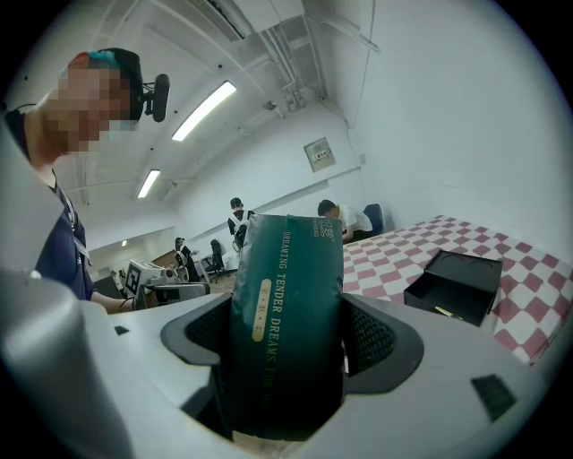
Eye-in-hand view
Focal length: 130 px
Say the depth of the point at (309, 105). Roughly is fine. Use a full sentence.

Relative to the camera, the point at (309, 105) sits at a depth of 7 ft.

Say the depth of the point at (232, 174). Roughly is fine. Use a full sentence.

Relative to the camera, the point at (232, 174) sits at a depth of 10 ft.

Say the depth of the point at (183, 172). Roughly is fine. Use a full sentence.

Relative to the camera, the point at (183, 172) sits at a depth of 10 ft.

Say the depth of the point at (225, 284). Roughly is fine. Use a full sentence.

Relative to the camera, the point at (225, 284) sits at a depth of 11 ft.

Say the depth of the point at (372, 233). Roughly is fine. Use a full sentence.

Relative to the camera, the point at (372, 233) sits at a depth of 6 ft.

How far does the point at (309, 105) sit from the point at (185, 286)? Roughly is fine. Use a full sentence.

The direct distance between the point at (185, 286) and the point at (309, 105) works out to 11 ft.

